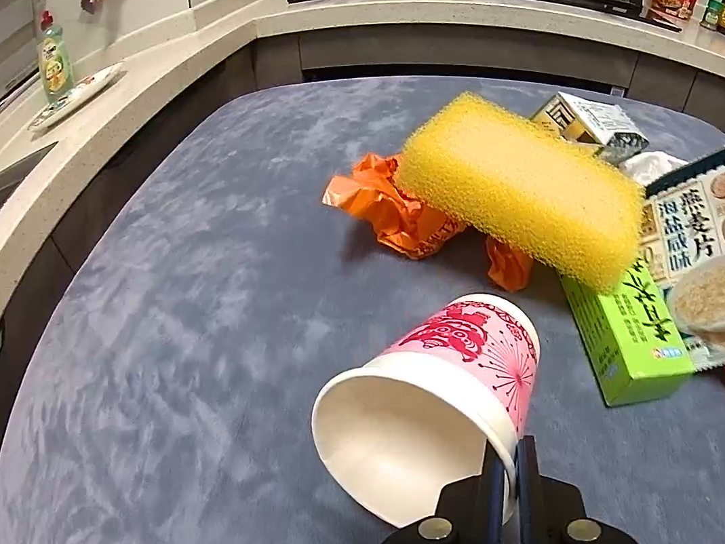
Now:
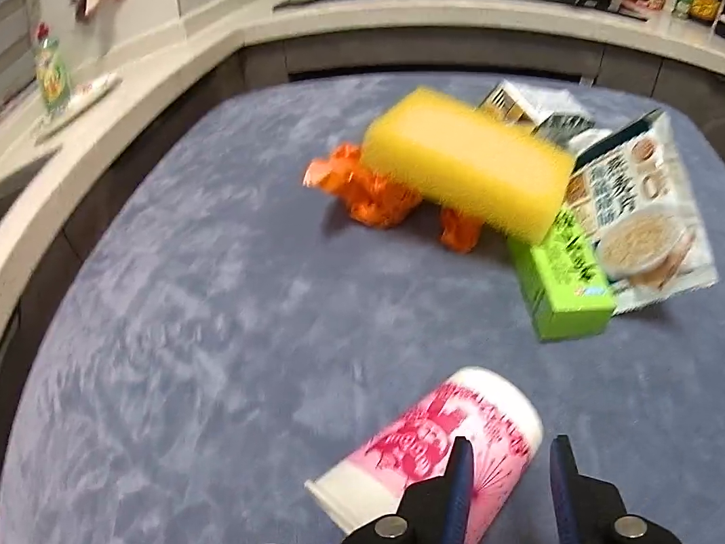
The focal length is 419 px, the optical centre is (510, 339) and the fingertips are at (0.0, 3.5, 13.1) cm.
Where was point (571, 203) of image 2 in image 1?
[639, 241]
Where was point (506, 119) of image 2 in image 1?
[564, 137]
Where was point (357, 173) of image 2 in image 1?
[386, 192]
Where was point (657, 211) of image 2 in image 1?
out of view
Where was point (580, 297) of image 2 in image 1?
[659, 360]
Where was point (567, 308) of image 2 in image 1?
[645, 372]
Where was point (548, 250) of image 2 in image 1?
[619, 299]
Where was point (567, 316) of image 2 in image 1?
[645, 382]
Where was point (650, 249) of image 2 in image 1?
out of view
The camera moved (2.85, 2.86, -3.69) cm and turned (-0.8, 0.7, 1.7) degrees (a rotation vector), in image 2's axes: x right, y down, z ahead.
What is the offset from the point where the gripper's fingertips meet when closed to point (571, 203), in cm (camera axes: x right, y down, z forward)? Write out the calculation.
In image 1: (639, 241)
Lens distortion: small
With the camera's turn undone = (639, 241) rotated by (0.8, -0.7, -1.7) degrees = (631, 231)
Parallax in x = 631 - 571 = 60 px
Pixels from centre = 631 - 510 = 121 px
Depth = (focal length * move right - pixels from centre * move ahead) / parallax = (419 * 2.85 - 121 * (-3.69)) / 60 = (1194.15 - (-446.49)) / 60 = 1640.64 / 60 = 27.3 cm
Right of the camera ≈ 4.1 cm
Down from the camera ≈ -9.2 cm
Offset = (right, down, depth) - fingertips = (4.1, -9.2, 27.3) - (0.0, 3.5, 13.1) = (4.1, -12.7, 14.2) cm
Is that point where the fingertips would close? no
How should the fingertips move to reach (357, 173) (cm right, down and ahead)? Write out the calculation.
In image 1: (386, 192)
Lens distortion: too large to triangulate
Depth ≈ 24.6 cm
Right of the camera ≈ -10.1 cm
Down from the camera ≈ -10.8 cm
Offset = (right, down, depth) - fingertips = (-10.1, -10.8, 24.6) - (0.0, 3.5, 13.1) = (-10.1, -14.3, 11.5) cm
Is that point where the fingertips would close? no
